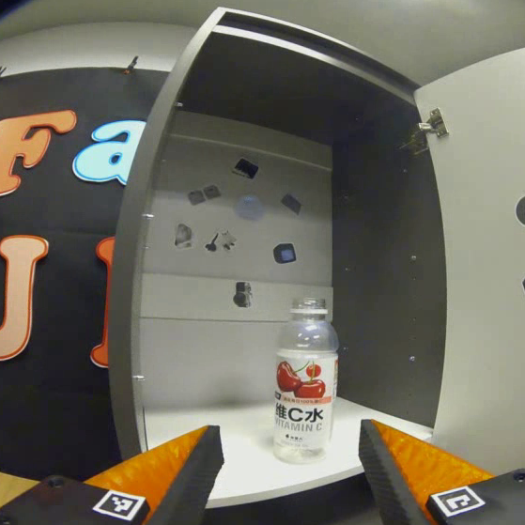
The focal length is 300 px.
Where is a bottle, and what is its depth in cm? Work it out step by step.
Pixel: (307, 347)
Edge pixels: (276, 379), (335, 382)
Size in pixels = sqrt((335 - 276)**2 + (382 - 379)**2) = 59 px
Physical size ~ 5.8 cm
Depth = focal length * physical size / size in pixels = 300 * 5.8 / 59 = 29.5 cm
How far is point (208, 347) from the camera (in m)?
0.469
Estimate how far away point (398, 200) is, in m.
0.432
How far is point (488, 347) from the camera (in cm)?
27.2
